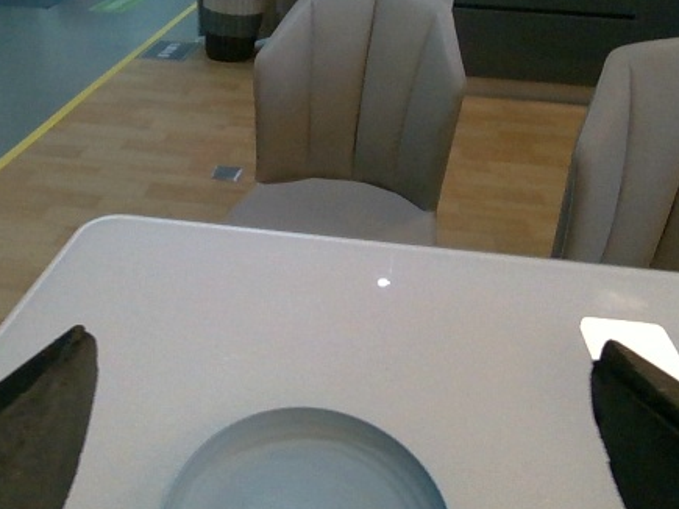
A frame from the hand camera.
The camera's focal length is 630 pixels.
> Quick check: fingertips to the empty pale blue-grey plate at column 305, row 501, along the approach axis, how far (millimeters)? Roughly is fine. Tell me briefly.
Looks like 217 mm.
